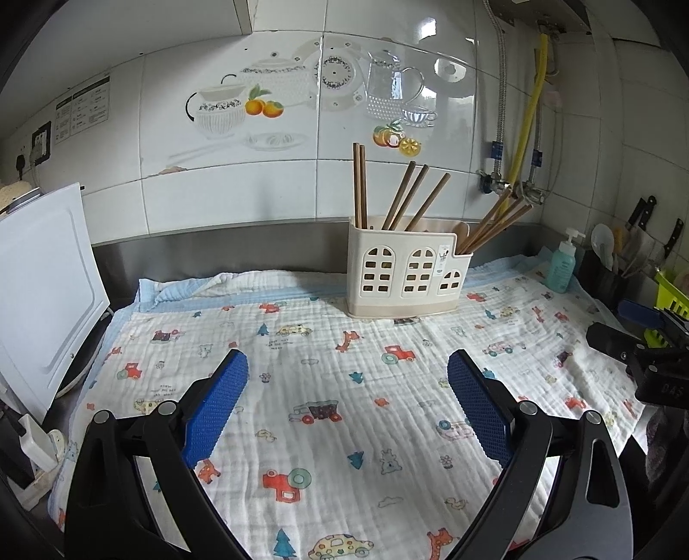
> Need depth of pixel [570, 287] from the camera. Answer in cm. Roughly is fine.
Approximately 50 centimeters.
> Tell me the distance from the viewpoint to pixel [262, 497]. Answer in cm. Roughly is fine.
Approximately 16 centimeters.
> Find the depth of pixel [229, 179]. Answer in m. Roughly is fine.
Approximately 0.40 meters.
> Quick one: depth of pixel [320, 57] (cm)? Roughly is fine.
Approximately 34 centimeters.
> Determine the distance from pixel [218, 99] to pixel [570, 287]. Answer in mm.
Approximately 865 millimeters.
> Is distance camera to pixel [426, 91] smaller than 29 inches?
Yes.
